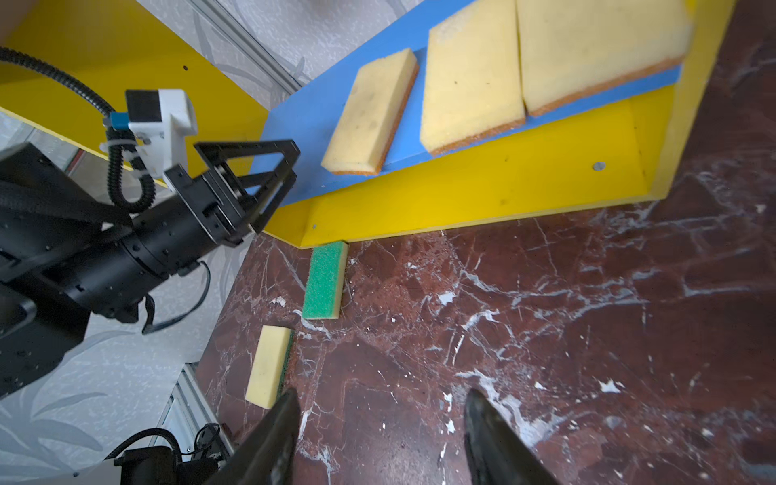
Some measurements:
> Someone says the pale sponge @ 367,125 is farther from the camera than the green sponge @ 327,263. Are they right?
No.
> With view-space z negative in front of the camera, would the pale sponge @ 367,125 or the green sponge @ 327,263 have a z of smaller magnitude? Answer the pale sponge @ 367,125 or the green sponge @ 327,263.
The pale sponge.
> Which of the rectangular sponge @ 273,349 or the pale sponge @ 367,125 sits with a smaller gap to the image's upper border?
The pale sponge.
